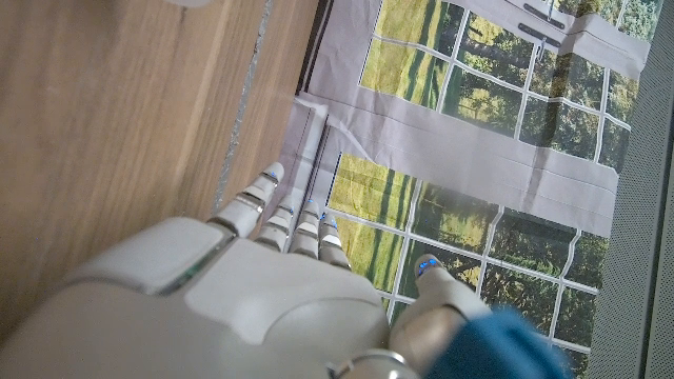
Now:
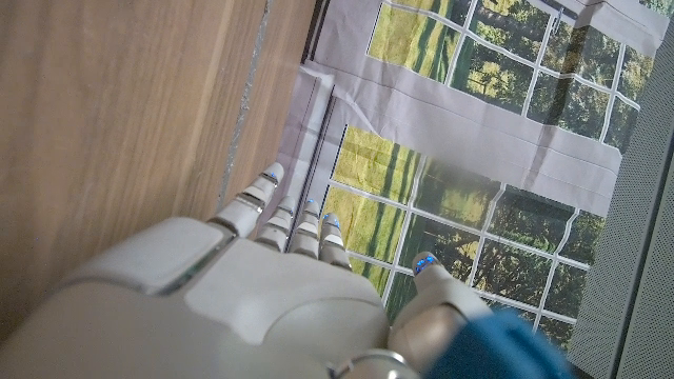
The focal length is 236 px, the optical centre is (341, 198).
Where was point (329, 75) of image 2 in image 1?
[323, 105]
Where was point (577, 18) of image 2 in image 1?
[560, 46]
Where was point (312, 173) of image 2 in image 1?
[307, 201]
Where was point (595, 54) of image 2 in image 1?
[581, 78]
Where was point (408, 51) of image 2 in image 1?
[399, 80]
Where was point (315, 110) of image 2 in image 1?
[309, 138]
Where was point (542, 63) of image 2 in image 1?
[530, 88]
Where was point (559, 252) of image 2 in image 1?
[565, 275]
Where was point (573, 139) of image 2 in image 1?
[568, 160]
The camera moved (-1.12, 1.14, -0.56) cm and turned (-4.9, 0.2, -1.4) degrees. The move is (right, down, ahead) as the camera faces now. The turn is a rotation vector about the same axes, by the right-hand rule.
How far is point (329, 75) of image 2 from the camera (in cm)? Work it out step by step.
Match in image 1: (323, 105)
Lens distortion: small, but non-square pixels can throw off triangulation
Depth ≈ 52.1 cm
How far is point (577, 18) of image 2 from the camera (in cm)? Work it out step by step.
Match in image 1: (560, 46)
Lens distortion: small, but non-square pixels can throw off triangulation
Depth ≈ 56.1 cm
